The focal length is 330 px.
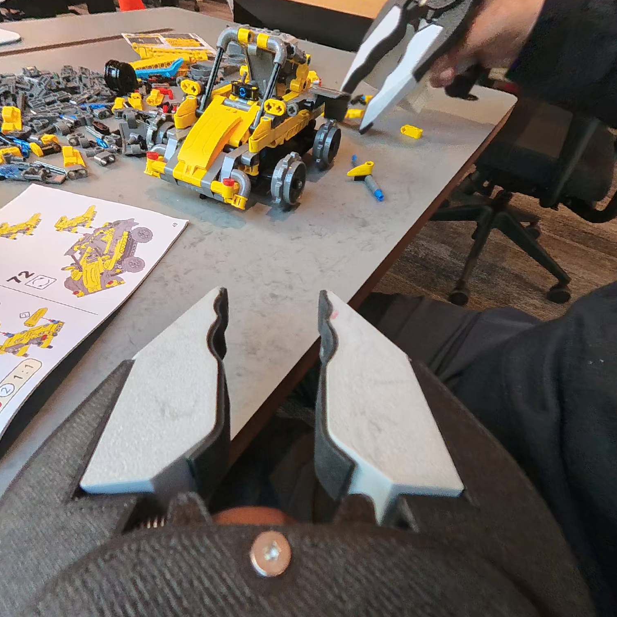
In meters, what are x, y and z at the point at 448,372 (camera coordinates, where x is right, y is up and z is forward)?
(0.119, -0.057, 0.301)

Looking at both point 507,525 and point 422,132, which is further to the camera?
point 422,132

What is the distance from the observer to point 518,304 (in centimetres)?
129.2

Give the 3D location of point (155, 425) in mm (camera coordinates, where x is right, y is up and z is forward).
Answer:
(-34, -26, 69)

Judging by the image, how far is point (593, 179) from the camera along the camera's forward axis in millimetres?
969

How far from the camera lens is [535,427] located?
182 mm

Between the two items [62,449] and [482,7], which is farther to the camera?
[482,7]

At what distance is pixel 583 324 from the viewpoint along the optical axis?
202 millimetres

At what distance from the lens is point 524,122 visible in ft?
3.722

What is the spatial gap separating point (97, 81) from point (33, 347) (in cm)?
38.3

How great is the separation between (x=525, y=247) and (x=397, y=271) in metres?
0.452

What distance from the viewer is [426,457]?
69mm

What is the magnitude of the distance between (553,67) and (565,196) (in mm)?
841

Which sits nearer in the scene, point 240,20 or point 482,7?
point 482,7

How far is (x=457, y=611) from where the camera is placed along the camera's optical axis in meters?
0.045

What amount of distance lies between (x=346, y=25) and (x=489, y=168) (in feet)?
2.272

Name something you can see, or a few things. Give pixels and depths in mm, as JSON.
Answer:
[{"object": "open instruction booklet", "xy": [9, 291], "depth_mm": 162}, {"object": "office chair", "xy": [537, 155], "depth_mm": 992}]

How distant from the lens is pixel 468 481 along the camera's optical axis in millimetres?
65
